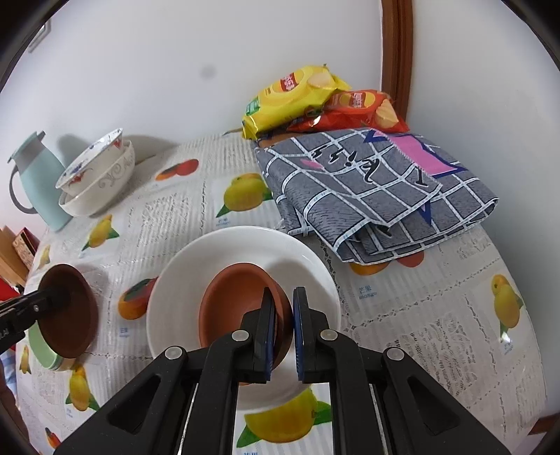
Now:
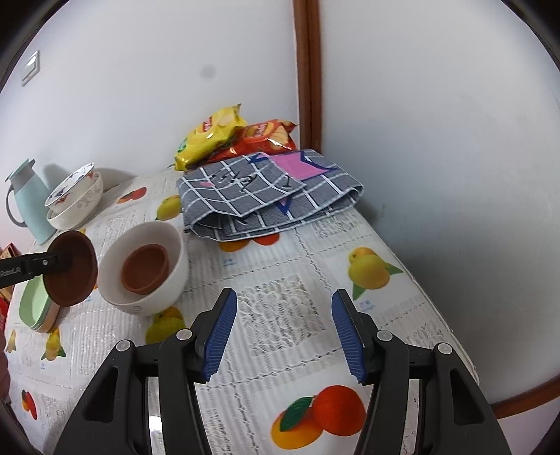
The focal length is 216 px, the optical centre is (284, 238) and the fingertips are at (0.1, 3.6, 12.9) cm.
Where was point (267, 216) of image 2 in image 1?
[411, 226]
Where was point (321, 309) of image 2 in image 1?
[477, 355]
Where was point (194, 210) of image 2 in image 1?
[331, 213]
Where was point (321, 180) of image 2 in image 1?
[455, 181]
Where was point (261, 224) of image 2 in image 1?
[408, 237]
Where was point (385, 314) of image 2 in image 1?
[516, 353]
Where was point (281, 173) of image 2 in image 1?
[410, 164]
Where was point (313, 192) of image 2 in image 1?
[450, 197]
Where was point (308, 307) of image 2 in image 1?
[469, 355]
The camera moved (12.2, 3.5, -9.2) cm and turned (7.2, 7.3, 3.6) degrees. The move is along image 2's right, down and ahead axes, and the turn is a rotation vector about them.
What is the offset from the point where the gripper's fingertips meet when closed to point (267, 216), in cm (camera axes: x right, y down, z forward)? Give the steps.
Match in image 1: (411, 226)
Lens distortion: too large to triangulate
Depth by eye ≈ 29.3 cm
Right of the camera = (x − centre x) × depth ÷ focal length = (267 − 284) × 29.3 ÷ 216 = -2.3 cm
Down from the camera = (y − centre y) × depth ÷ focal length = (216 − 238) × 29.3 ÷ 216 = -3.0 cm
From the fingertips = (right, down, depth) − fingertips = (-2.3, -3.0, 29.3) − (0.1, 3.6, 12.9) = (-2.4, -6.6, 16.4) cm
Between the fingers? no
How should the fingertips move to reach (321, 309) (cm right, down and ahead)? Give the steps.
Match in image 1: (477, 355)
Lens distortion: too large to triangulate
Depth by eye ≈ 20.9 cm
Right of the camera ≈ 3.7 cm
Down from the camera ≈ 7.1 cm
From the fingertips = (right, down, depth) − fingertips = (3.7, 7.1, 20.9) − (0.1, 3.6, 12.9) = (3.6, 3.5, 8.0) cm
Between the fingers? no
